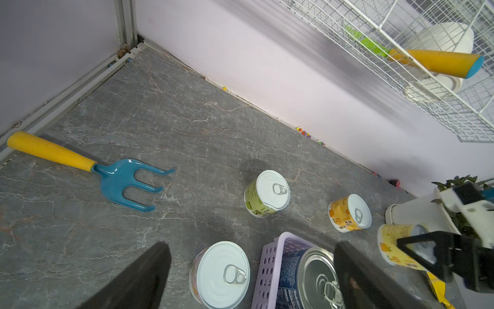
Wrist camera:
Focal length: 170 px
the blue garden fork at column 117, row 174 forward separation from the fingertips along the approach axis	7.0in
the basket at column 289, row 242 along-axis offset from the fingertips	5.3in
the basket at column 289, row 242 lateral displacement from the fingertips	Right 2.6in
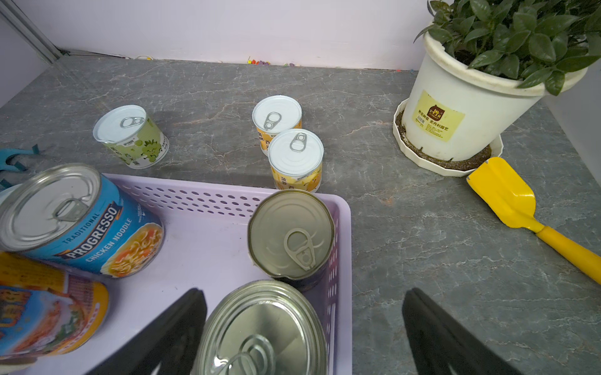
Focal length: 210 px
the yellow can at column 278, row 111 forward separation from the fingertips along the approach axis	10.6in
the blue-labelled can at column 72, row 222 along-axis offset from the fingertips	3.4in
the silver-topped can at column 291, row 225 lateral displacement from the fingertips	Left 0.4in
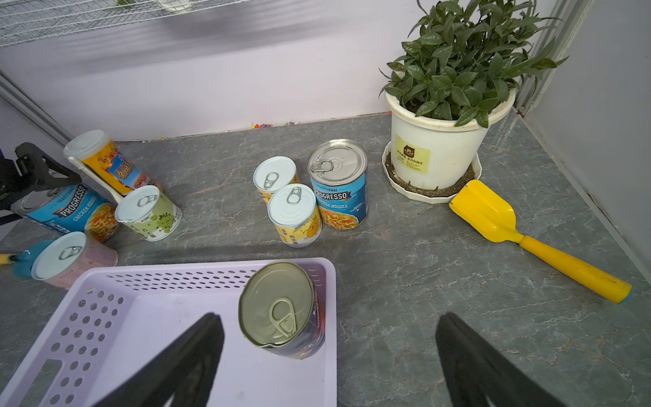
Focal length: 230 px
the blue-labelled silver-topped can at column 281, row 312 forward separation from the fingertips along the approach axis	3.2in
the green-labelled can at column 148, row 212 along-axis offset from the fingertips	10.4in
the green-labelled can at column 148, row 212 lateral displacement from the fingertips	Left 11.9in
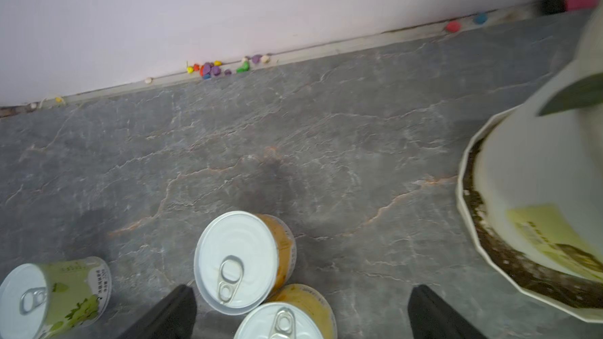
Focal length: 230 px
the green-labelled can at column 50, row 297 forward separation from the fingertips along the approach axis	3.3in
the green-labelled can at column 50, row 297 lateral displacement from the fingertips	Left 9.7in
